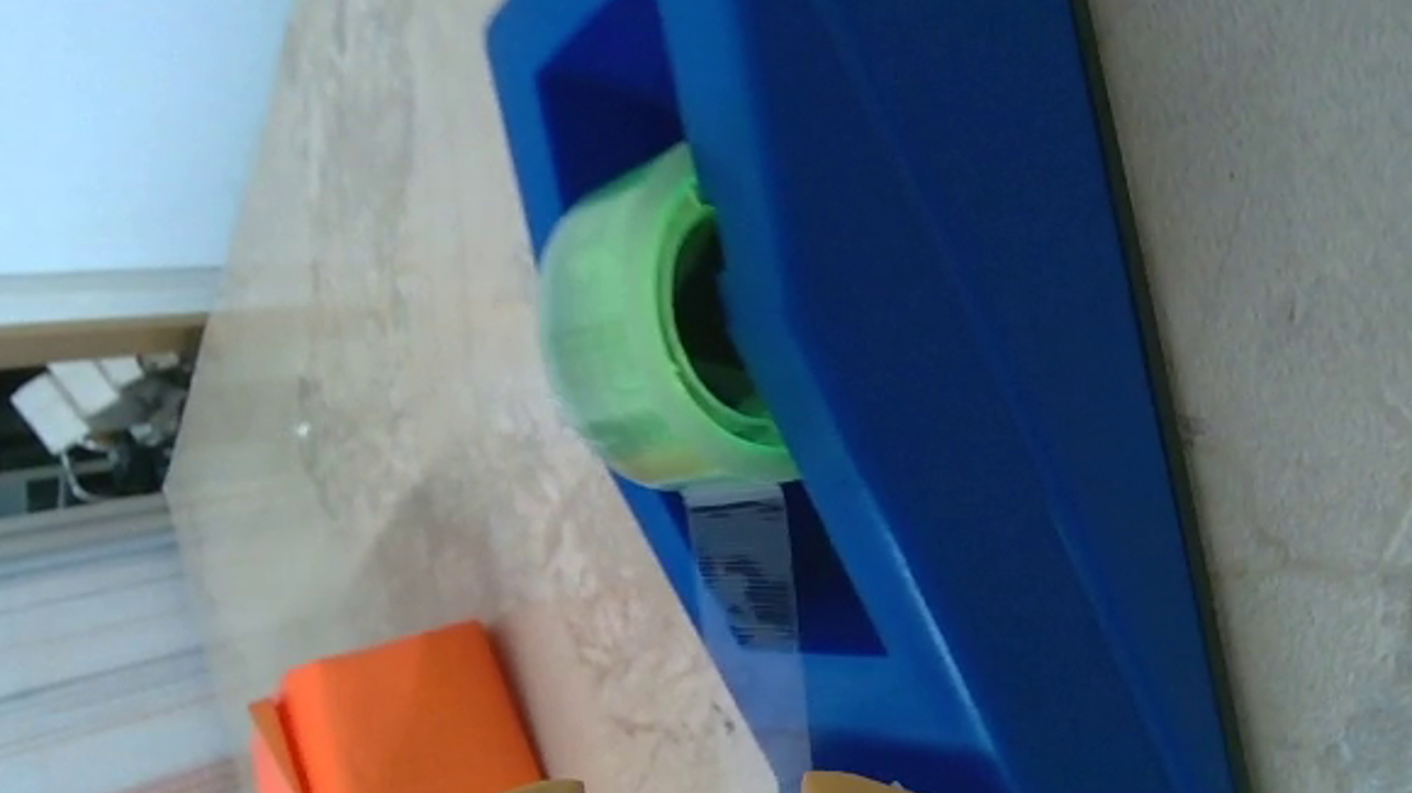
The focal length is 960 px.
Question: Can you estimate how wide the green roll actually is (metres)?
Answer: 0.022 m

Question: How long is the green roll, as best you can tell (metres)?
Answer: 0.037 m

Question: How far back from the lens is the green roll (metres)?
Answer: 0.108 m

